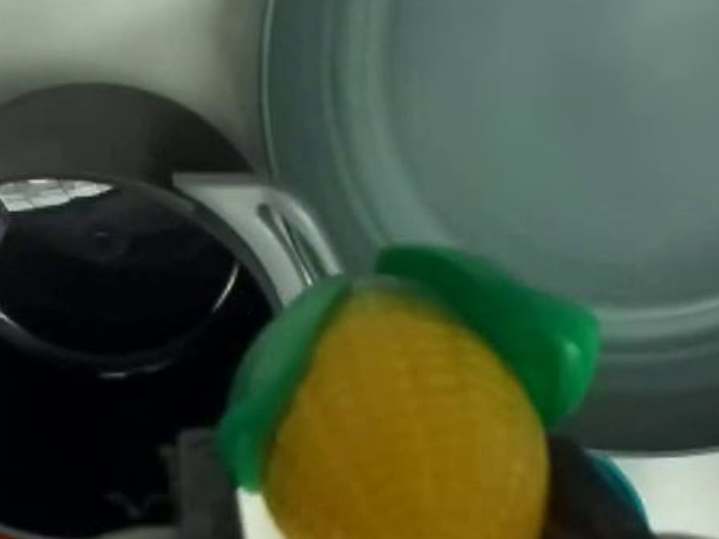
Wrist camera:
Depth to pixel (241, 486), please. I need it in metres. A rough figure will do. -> 0.15 m.
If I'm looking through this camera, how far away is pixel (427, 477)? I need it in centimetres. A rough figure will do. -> 14 cm.
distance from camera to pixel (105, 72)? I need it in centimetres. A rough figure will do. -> 35 cm.
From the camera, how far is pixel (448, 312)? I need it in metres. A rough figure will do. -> 0.16 m.
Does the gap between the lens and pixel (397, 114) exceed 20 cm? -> Yes.
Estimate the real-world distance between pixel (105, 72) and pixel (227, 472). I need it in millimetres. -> 228 mm.
